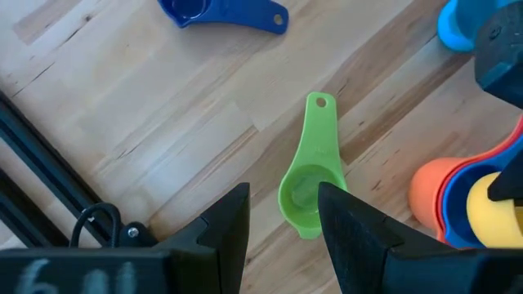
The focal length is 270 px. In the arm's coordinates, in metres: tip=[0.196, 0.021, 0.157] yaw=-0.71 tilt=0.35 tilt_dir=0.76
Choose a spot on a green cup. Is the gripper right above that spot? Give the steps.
Green cup: pixel (312, 176)
Where the gripper would land: (267, 167)
Error right in the picture: about 0.044 m
Error up in the picture: about -0.008 m
Picture right, in the arm's axes = (cos(yaw), sin(yaw)) = (cos(-0.71), sin(-0.71)) = (0.758, -0.652)
Picture up, in the arm's axes = (-sin(yaw), cos(yaw)) = (0.652, 0.758)
Move = error right * picture right + error up * picture up = 0.044 * (0.758, -0.652) + (-0.008) * (0.652, 0.758) = (0.028, -0.035) m
New position = tip + move = (0.196, 0.021) + (0.028, -0.035) = (0.224, -0.014) m
Length of the move = sqrt(0.028^2 + (-0.035)^2) = 0.045 m
Lined up (within 0.02 m)? 0.045 >= 0.02, so no
